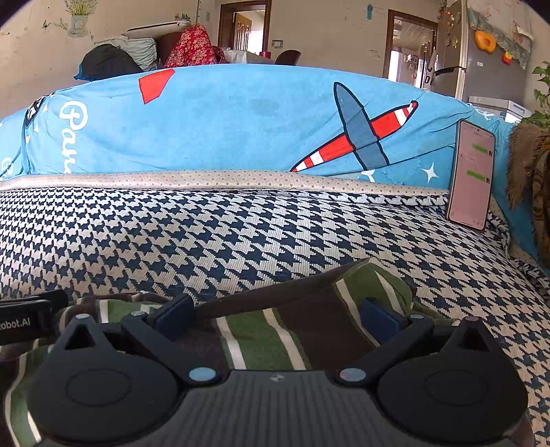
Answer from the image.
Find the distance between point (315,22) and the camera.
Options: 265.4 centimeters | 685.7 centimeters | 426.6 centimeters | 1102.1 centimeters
265.4 centimeters
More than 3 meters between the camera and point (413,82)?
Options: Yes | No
Yes
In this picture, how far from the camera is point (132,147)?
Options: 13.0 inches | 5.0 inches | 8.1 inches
13.0 inches
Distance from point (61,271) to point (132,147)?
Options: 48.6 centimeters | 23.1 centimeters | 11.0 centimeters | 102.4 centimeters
23.1 centimeters
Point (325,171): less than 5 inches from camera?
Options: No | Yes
No
